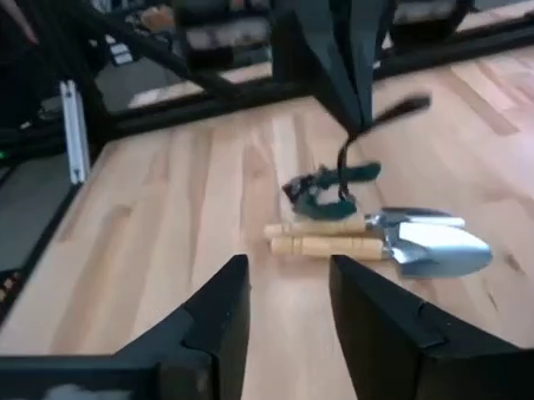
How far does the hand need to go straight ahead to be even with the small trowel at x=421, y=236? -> 7.4 in
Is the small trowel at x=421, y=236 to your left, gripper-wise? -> no
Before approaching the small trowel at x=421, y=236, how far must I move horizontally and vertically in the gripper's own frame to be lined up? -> right: 4.7 in, down: 2.9 in
